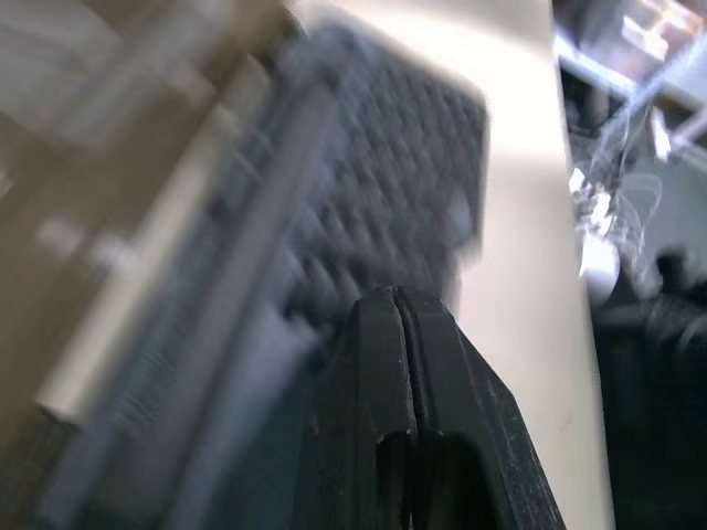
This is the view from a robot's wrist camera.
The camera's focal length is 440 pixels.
Of point (389, 178) and point (679, 25), the one in front from the camera's view is point (389, 178).
Comparing point (324, 204) and point (230, 451), the smaller distance from the camera belongs to point (230, 451).
By my estimate, point (277, 265) is 10.6 cm from the camera.
